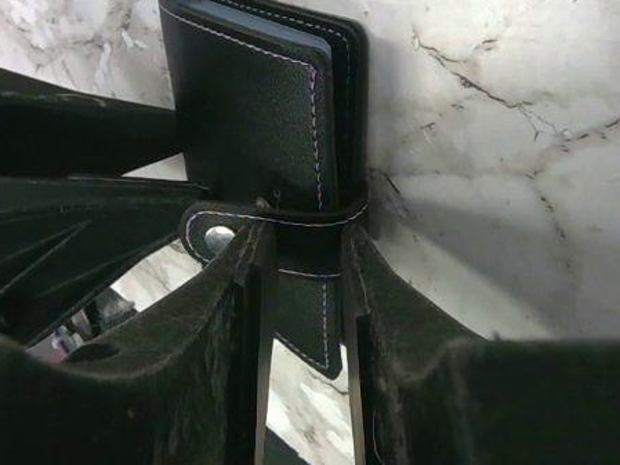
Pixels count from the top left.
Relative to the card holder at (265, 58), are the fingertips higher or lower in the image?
lower

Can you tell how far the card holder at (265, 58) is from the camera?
approx. 14.3 cm

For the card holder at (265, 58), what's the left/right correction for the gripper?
0.9 cm to the left

